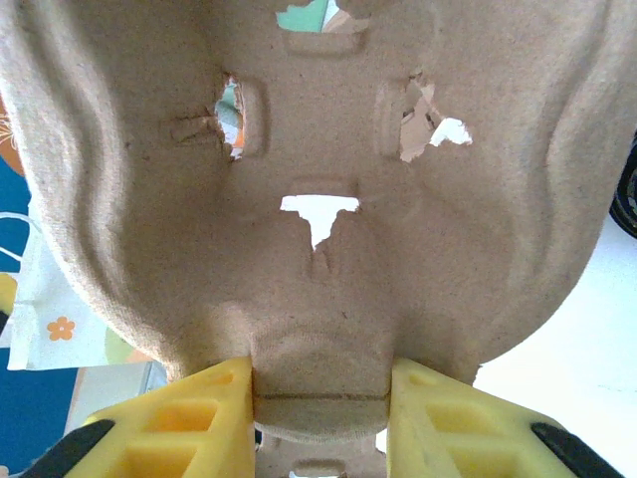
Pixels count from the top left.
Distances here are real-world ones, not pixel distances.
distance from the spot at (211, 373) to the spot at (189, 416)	10 millimeters.
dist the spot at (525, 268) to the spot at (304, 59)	64 millimeters.
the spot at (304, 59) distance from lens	85 millimeters.
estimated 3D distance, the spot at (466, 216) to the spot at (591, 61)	36 millimeters.
